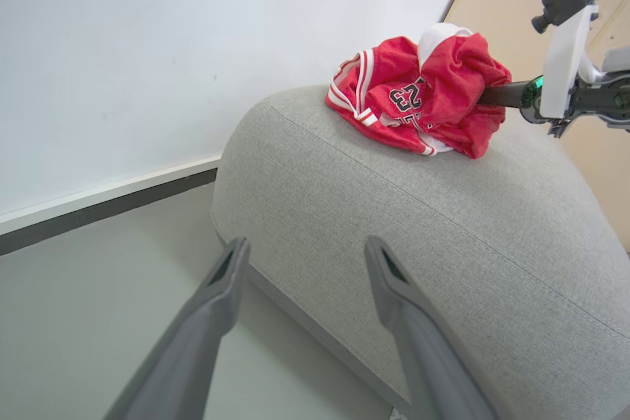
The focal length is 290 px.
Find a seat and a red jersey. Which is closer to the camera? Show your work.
Seat: pixel (451, 233), depth: about 27.7 cm
Red jersey: pixel (416, 99), depth: about 31.1 cm
Comparison: 27.7 < 31.1
Answer: seat
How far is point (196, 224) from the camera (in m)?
0.596
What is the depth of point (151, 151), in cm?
53.7
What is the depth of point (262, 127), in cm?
35.5
